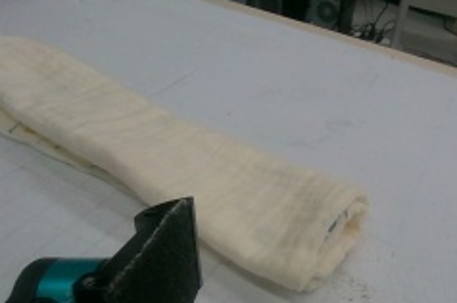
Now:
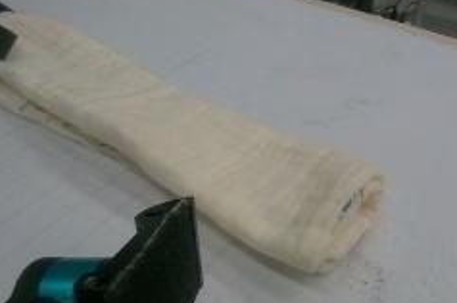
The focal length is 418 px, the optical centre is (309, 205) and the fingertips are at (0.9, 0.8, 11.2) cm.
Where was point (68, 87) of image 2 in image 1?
[59, 110]
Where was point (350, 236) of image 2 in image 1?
[336, 255]
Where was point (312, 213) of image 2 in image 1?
[299, 234]
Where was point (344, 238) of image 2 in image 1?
[330, 257]
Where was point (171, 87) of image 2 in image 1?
[160, 110]
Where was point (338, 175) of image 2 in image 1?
[324, 196]
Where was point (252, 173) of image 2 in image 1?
[241, 195]
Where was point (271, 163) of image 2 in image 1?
[259, 185]
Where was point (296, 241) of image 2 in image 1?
[285, 260]
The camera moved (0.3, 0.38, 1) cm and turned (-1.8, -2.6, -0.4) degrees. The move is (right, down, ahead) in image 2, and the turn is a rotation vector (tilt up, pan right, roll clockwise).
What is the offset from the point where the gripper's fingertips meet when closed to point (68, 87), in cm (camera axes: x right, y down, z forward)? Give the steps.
Match in image 1: (59, 110)
Lens distortion: small
Without the rotation = (59, 110) rotated by (1.8, 2.6, 0.4) degrees = (83, 97)
Disparity in x = 83 - 68 = 15 px
Pixels from centre = 83 - 309 = -226 px
Depth = (focal length * move right - pixels from centre * move ahead) / disparity = (418 * 0.3 - (-226) * 1) / 15 = (125.4 - (-226)) / 15 = 351.4 / 15 = 23.4 cm
Right of the camera: about -13.7 cm
Down from the camera: about -6.7 cm
From the fingertips = (right, down, depth) - fingertips = (-13.7, -6.7, 23.4) - (0.9, 0.8, 11.2) = (-14.6, -7.5, 12.2) cm
Is that point where the fingertips would close? no
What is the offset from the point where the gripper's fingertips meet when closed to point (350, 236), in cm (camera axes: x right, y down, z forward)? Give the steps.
Match in image 1: (336, 255)
Lens distortion: small
Without the rotation = (336, 255) rotated by (1.8, 2.6, 0.4) degrees = (355, 242)
Disparity in y = 242 - 236 = 6 px, too small to triangulate
Depth by eye: about 20.2 cm
Right of the camera = (x - centre x) * depth / focal length = (350 - 309) * 20.2 / 418 = 2.0 cm
Down from the camera = (y - centre y) * depth / focal length = (236 - 205) * 20.2 / 418 = 1.5 cm
From the fingertips = (right, down, depth) - fingertips = (2.0, 1.5, 20.2) - (0.9, 0.8, 11.2) = (1.1, 0.7, 9.0) cm
Is that point where the fingertips would close? no
